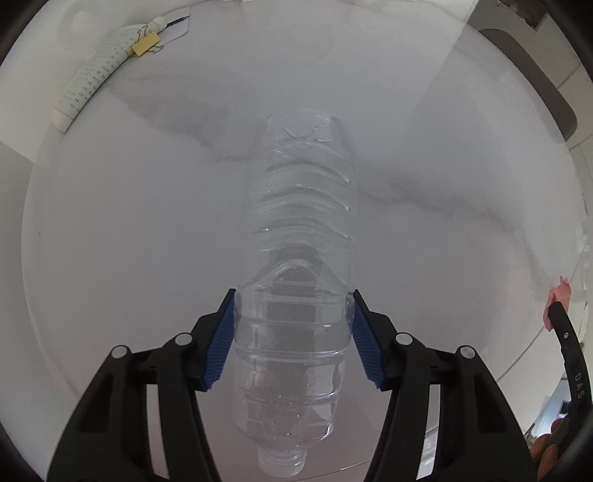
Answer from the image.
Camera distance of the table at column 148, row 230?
approximately 165mm

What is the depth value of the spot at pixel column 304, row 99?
approximately 191mm

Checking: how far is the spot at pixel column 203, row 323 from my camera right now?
approximately 87mm

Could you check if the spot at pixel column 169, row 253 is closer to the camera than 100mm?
nope

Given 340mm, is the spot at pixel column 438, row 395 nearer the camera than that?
yep

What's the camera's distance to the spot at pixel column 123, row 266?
approximately 159mm

